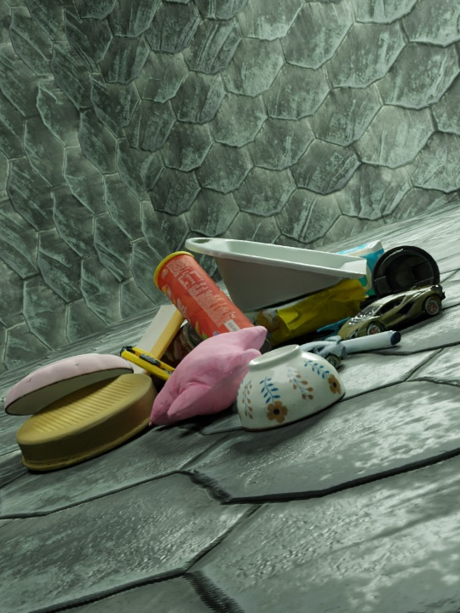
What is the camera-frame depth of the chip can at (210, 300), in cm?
111.2
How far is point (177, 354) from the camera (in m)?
1.20
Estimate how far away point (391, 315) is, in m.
1.00
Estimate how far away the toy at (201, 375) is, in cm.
95.1
